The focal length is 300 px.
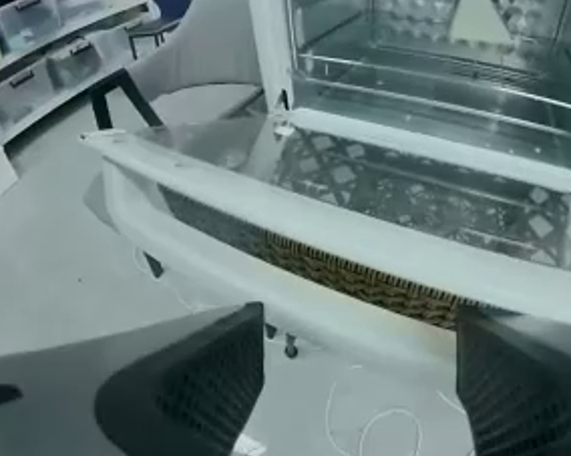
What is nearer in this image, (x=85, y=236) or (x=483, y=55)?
(x=483, y=55)

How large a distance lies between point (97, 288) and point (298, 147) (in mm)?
1113

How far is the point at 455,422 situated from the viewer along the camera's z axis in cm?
65.2

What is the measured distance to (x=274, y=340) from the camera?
88.8 centimetres

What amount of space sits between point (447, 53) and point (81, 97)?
2.882m

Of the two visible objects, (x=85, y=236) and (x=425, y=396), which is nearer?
(x=425, y=396)

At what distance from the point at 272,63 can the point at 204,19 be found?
57.3 cm

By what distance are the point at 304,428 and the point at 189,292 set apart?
55.2 cm

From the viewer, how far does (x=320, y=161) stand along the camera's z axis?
0.329 metres

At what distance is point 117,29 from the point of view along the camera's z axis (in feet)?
6.730

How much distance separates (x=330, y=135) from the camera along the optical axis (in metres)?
0.334

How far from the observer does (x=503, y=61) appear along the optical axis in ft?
1.091

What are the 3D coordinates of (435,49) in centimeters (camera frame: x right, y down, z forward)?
(22.9, -28.0, 38.2)

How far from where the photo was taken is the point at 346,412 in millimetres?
739

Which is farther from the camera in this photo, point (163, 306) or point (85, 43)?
point (85, 43)

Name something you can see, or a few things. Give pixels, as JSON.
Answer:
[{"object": "glass door", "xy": [415, 244]}]

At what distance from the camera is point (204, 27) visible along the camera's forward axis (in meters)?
0.695

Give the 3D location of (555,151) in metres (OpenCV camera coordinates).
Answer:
(0.270, -0.067, 0.223)
